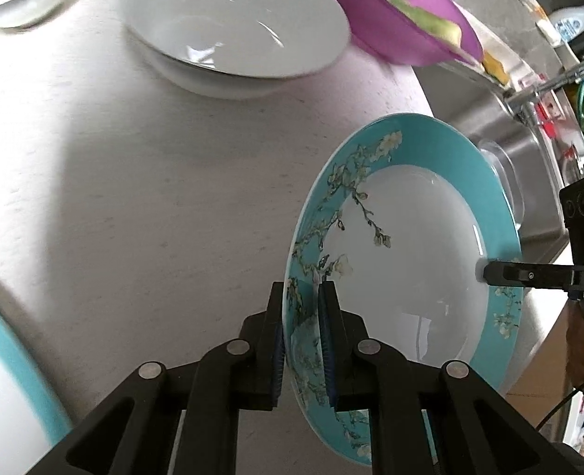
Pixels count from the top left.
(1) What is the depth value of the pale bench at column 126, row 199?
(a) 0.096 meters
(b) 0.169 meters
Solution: (b)
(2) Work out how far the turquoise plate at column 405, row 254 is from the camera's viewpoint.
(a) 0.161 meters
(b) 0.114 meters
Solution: (a)
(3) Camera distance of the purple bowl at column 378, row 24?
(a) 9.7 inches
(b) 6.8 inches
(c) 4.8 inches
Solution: (a)
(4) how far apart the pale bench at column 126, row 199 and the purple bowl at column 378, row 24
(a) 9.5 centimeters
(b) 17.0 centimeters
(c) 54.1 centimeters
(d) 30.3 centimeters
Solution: (d)
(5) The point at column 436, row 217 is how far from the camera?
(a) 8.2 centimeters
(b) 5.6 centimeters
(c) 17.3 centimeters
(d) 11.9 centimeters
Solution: (c)
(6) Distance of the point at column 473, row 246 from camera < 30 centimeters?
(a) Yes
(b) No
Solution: (a)
